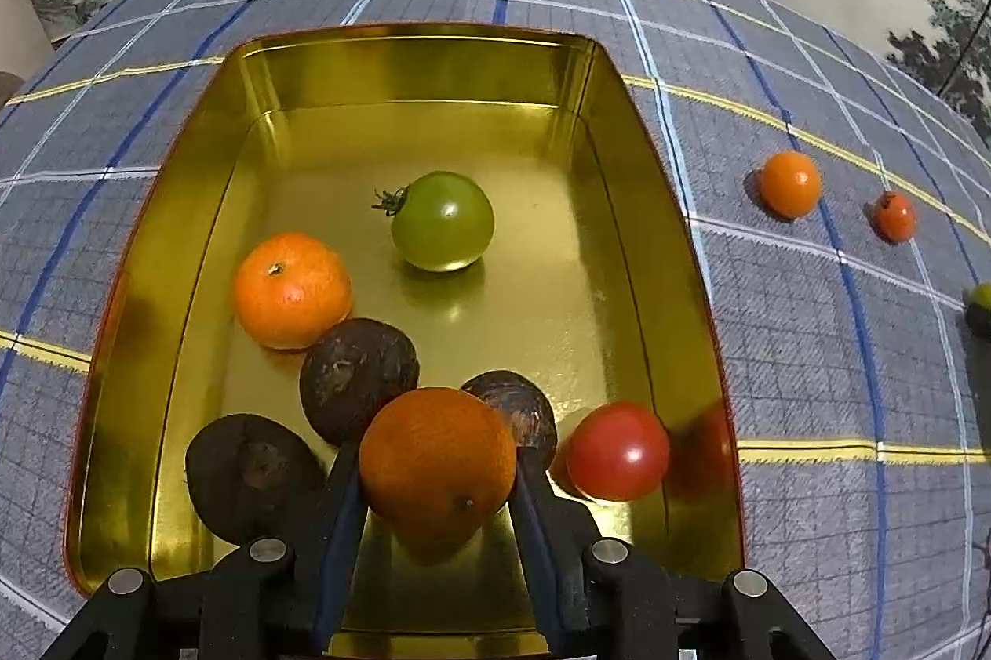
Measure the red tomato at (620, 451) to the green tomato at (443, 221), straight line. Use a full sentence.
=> The distance from the red tomato at (620, 451) to the green tomato at (443, 221) is 9.2 cm.
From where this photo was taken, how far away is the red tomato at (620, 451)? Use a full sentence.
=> The distance from the camera to the red tomato at (620, 451) is 12.6 cm.
